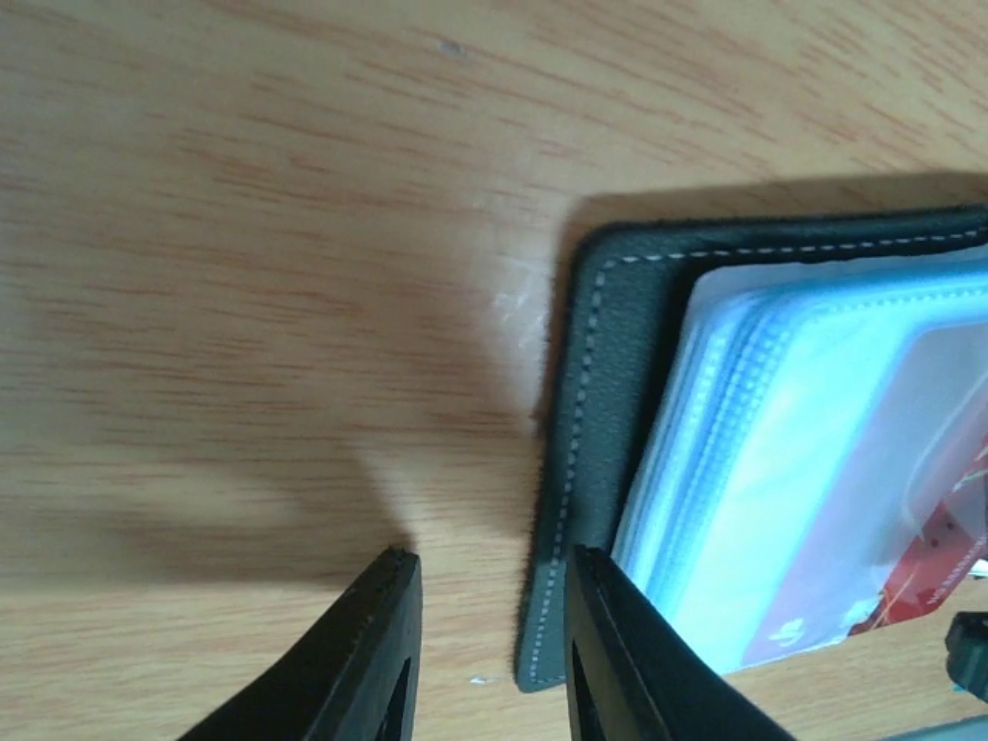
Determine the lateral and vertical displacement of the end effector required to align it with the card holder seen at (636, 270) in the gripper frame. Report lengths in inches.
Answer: right by 0.7 in, up by 2.0 in
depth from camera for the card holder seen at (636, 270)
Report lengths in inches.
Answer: roughly 2.9 in
